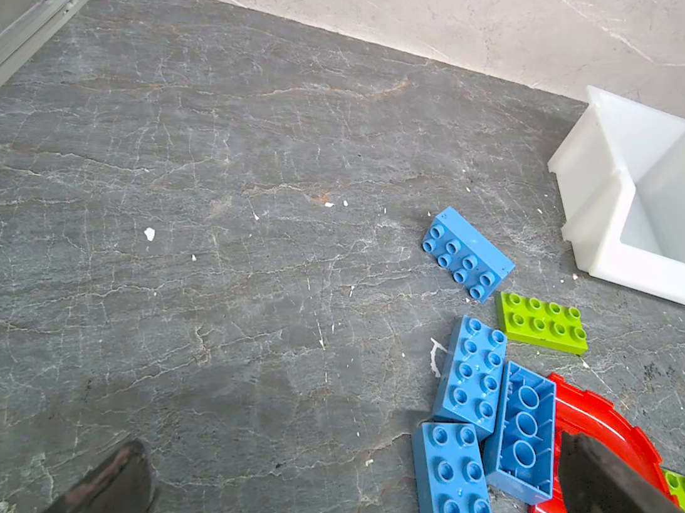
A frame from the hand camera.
Which image half, right or left, should the arm drop a lid in so it is on the other side from the lime green studded plastic brick at pixel (x=538, y=323)?
=> left
Pulling the lime green studded plastic brick at pixel (x=538, y=323) to centre it in the picture: is the trailing edge its left or right side?
=> right
Zoomed in at the top of this image and scrolling down, which of the lime green studded plastic brick at pixel (x=538, y=323) or the blue brick at pixel (x=450, y=480) comes into view first?
=> the lime green studded plastic brick
Suppose a camera move to centre the blue brick at pixel (x=450, y=480) is too large. Which side of centre will the blue brick at pixel (x=450, y=480) end up on, left or right?
=> left
